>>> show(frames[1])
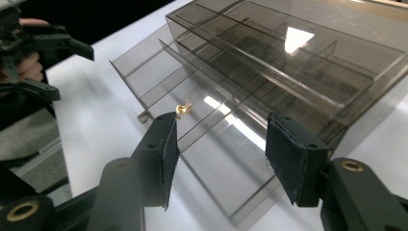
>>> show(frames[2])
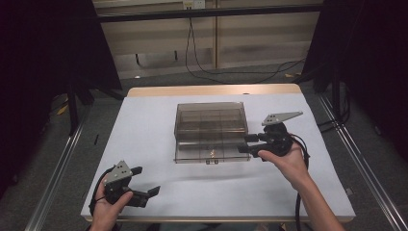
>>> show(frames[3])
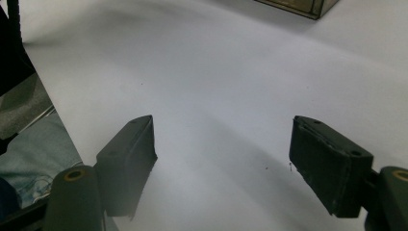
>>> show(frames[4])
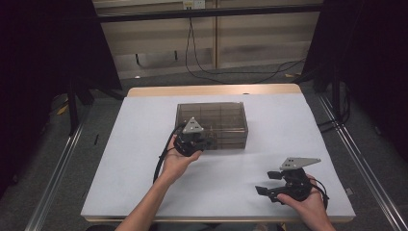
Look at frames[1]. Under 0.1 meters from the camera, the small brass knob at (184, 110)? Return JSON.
{"value": false}
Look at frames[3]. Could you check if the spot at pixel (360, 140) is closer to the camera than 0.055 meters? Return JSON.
{"value": false}
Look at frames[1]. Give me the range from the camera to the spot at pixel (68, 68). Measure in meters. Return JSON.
{"value_m": 0.447}
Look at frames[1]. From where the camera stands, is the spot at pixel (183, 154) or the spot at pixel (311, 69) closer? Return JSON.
{"value": "spot at pixel (311, 69)"}
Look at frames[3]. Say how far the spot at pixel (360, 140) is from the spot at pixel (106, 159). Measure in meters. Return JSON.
{"value_m": 0.139}
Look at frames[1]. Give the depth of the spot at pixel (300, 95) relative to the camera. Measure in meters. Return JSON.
{"value_m": 0.145}
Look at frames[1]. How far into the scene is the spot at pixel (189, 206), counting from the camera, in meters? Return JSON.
{"value_m": 0.217}
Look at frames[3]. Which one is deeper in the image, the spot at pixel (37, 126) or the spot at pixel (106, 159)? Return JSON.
{"value": "spot at pixel (37, 126)"}
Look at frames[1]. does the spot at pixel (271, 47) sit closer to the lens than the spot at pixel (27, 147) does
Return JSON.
{"value": true}
